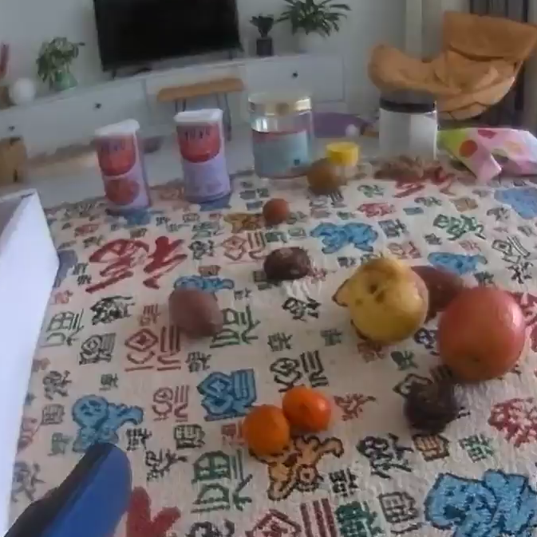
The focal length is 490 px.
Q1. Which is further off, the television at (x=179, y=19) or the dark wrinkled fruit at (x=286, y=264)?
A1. television

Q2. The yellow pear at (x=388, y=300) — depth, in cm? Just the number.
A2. 36.6

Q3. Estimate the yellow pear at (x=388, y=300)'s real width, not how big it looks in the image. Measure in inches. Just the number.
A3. 2.6

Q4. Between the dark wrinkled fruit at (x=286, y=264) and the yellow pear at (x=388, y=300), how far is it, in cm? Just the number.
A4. 13.8

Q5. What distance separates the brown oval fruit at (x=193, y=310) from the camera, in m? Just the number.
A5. 0.393

